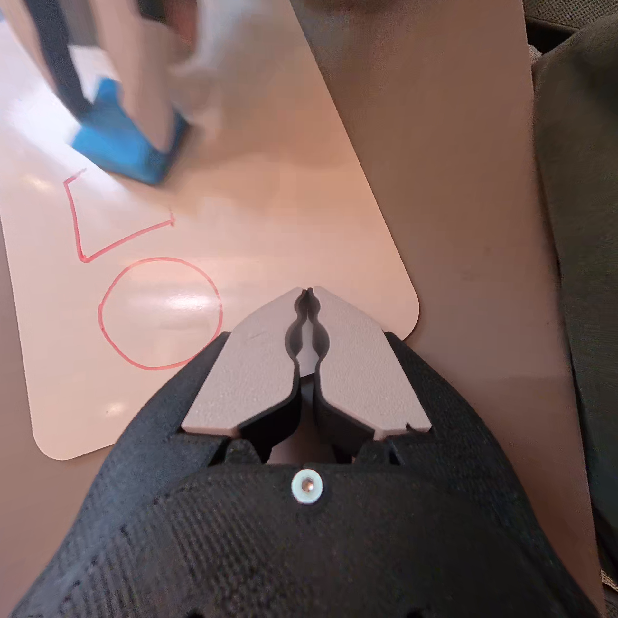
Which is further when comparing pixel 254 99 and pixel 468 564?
pixel 254 99

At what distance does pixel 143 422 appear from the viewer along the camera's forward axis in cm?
6.5

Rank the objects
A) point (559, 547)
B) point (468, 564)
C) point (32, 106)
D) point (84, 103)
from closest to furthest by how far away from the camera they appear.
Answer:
point (468, 564), point (559, 547), point (84, 103), point (32, 106)

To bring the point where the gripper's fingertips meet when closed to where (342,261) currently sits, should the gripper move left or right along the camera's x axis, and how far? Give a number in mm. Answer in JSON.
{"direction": "right", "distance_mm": 20}

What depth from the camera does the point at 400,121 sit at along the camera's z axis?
6.30 inches

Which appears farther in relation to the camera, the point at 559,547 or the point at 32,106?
the point at 32,106

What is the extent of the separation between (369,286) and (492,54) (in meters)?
0.167

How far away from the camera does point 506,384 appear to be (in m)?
0.134

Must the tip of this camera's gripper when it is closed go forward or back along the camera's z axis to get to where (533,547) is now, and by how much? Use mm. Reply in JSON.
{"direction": "back", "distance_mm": 99}

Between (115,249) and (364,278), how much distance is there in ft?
0.509

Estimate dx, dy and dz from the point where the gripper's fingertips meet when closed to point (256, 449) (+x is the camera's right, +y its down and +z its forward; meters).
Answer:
(-0.014, 0.047, -0.074)

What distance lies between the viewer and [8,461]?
0.149 m

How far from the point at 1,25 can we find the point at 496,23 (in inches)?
13.99

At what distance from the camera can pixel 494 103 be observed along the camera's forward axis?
157 millimetres

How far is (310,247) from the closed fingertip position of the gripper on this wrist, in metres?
0.029

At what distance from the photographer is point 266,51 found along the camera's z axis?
17.5cm

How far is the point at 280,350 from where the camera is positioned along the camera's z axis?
0.088 m

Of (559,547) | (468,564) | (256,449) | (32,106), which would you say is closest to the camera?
(468,564)

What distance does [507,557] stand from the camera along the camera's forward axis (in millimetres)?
42

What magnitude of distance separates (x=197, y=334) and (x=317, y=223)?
96 mm

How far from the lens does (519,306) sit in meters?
0.139

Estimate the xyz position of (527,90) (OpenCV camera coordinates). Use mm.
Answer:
(132, -131, 156)

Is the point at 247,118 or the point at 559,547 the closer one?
the point at 559,547

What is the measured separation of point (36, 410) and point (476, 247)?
0.271 m

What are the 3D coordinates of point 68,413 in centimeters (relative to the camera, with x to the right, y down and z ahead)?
(-13.9, 6.0, 15.0)

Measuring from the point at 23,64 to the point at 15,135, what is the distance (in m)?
0.058

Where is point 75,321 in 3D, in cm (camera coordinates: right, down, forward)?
(-14.2, 0.8, 15.8)
